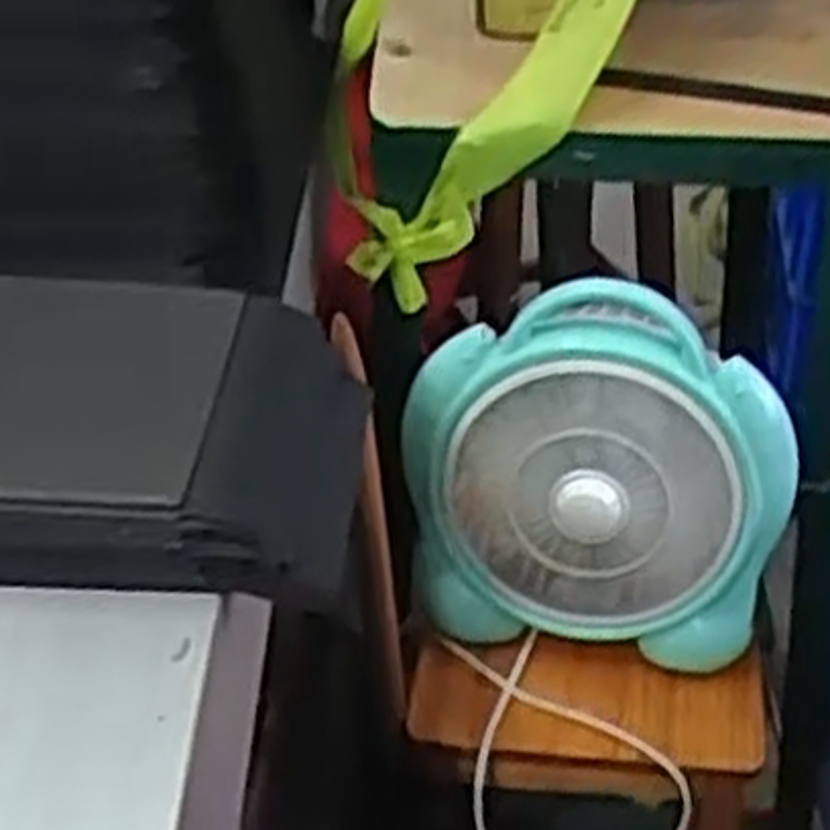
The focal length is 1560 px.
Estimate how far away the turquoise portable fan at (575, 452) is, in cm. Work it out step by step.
Edge pixels: (403, 474), (799, 474)
True span ≈ 25.3 cm
Span in the image = 799 − 403 = 396 px
Depth = focal length × true span / span in the image = 1560 × 25.3 / 396 = 99.7 cm
